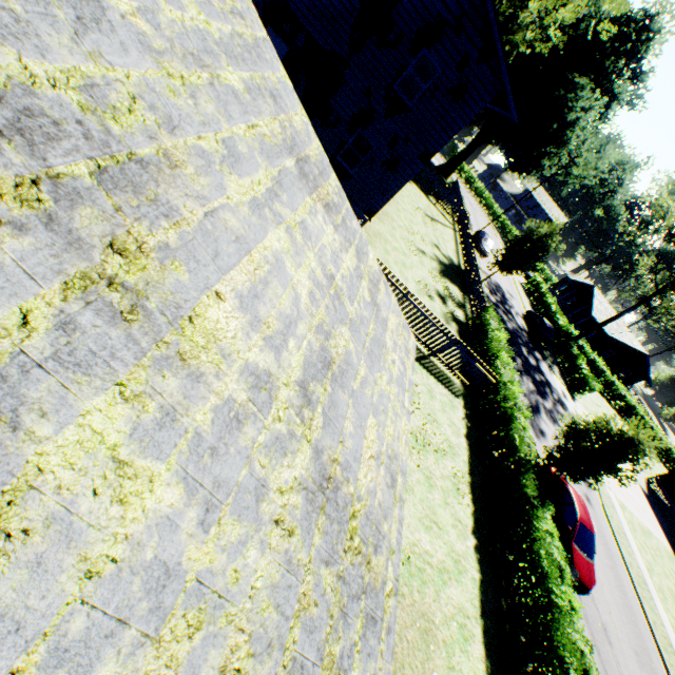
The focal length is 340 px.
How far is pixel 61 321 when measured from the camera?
1189 mm

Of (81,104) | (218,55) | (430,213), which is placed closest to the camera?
(81,104)

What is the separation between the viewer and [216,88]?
7.93ft

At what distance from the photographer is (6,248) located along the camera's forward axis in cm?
111

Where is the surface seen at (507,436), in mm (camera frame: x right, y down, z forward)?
(7070, 4093, 14008)

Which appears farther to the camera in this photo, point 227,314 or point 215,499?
point 227,314

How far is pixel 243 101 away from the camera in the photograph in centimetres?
269

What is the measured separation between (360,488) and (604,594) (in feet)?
66.3

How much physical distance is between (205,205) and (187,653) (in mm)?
2094

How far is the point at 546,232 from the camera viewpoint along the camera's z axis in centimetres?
2639

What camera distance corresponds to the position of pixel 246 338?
198cm

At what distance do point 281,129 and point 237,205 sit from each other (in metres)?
1.39

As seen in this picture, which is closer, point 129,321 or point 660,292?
point 129,321

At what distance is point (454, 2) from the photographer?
11688mm

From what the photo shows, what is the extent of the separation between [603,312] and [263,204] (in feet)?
200

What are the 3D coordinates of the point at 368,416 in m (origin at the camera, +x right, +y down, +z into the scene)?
(0.29, 0.73, 3.12)

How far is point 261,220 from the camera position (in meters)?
2.45

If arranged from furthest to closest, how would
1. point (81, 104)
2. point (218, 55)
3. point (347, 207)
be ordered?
point (347, 207) → point (218, 55) → point (81, 104)

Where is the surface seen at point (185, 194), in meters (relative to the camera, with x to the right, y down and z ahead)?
(-0.84, -0.79, 1.87)

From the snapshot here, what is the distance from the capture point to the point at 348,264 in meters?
3.71

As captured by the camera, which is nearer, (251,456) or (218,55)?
(251,456)

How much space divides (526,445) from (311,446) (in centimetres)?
1442

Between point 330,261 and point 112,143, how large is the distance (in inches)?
79.4
